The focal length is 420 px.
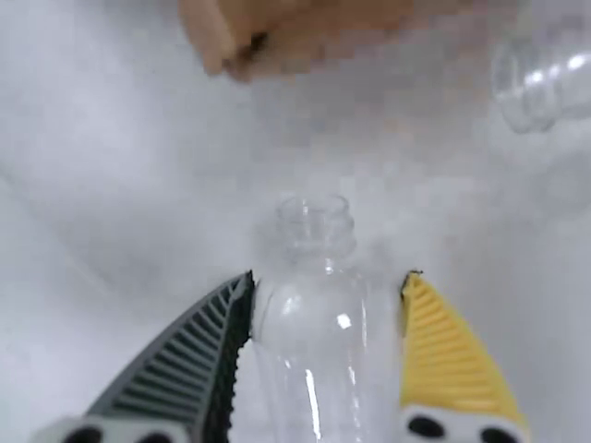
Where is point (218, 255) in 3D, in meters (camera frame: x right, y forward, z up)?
(-0.025, 0.131, -0.010)

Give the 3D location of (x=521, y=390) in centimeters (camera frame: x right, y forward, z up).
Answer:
(8.5, 15.9, -6.4)

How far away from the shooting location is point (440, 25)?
10.1 cm

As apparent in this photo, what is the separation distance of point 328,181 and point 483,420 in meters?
0.070

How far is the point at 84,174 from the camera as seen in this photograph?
118 mm

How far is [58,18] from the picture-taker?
9.9cm

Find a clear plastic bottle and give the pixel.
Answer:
[319,351]

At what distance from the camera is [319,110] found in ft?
0.362

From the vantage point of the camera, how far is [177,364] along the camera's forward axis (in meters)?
0.088

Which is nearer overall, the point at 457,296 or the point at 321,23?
the point at 321,23

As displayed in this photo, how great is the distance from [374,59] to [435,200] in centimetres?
4.4

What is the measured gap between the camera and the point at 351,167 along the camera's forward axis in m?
0.118

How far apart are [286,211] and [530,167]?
70mm

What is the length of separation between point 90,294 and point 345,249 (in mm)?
85

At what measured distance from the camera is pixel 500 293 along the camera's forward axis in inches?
5.43

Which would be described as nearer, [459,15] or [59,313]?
[459,15]

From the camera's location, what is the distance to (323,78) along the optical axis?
0.107 m

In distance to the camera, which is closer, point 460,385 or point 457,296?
point 460,385
